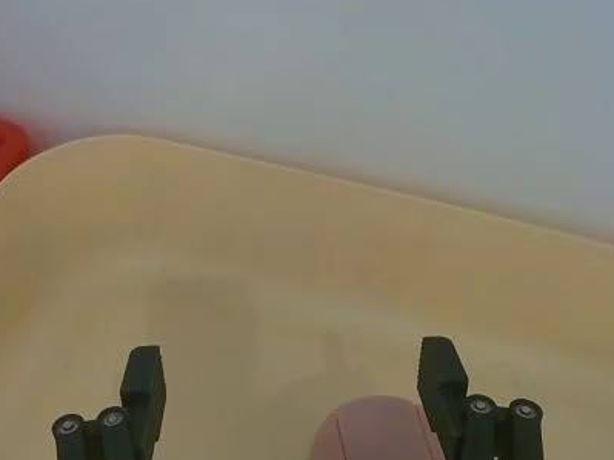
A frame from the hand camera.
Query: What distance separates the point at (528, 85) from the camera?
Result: 23.6 cm
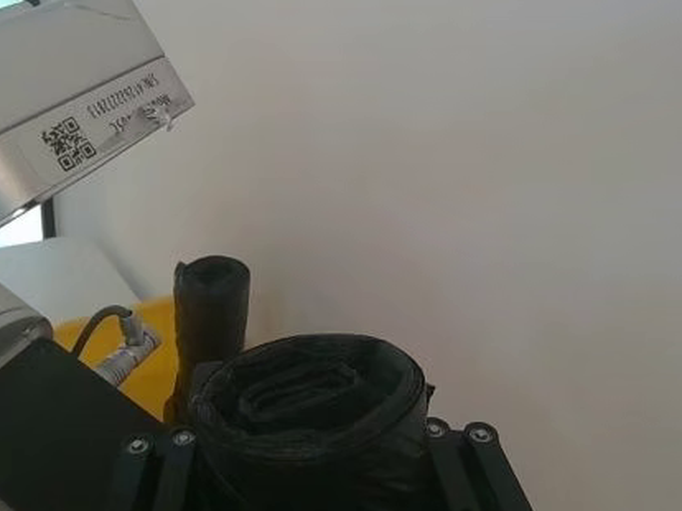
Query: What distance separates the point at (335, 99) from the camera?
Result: 36.8 cm
